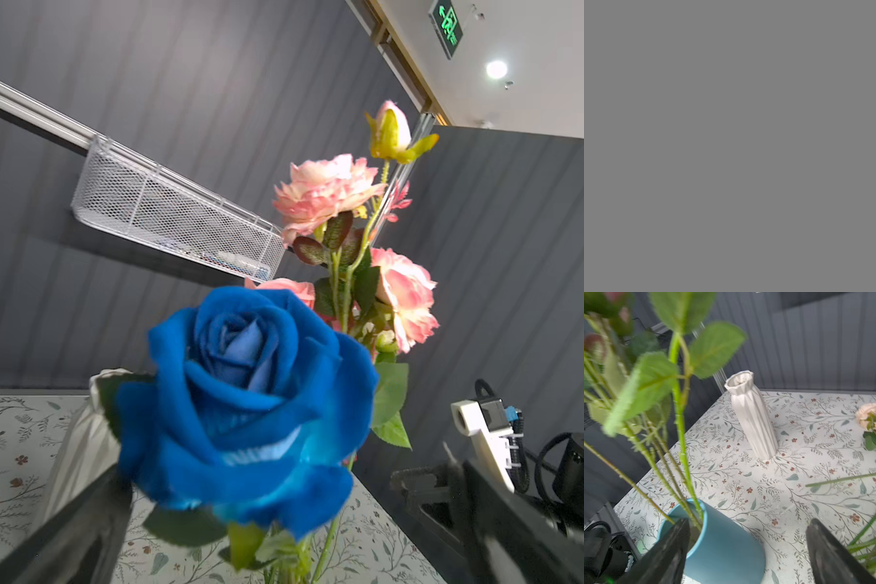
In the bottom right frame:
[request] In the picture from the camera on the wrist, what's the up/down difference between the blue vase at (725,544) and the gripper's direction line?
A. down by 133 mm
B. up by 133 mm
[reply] A.
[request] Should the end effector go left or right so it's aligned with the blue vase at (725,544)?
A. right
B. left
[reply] B.
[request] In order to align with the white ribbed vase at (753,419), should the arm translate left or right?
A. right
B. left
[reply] A.
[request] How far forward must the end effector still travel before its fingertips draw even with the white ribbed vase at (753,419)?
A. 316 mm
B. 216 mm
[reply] A.
